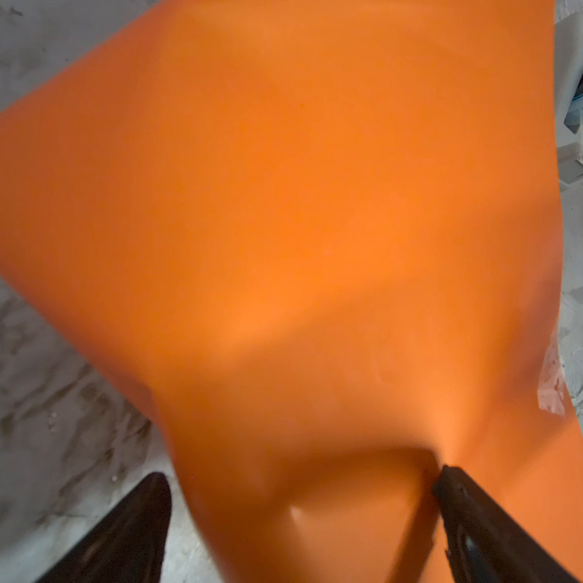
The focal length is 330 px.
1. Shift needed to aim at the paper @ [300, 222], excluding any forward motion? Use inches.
Left 0.1 inches / up 2.7 inches
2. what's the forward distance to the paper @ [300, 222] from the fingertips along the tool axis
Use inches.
Roughly 0.5 inches
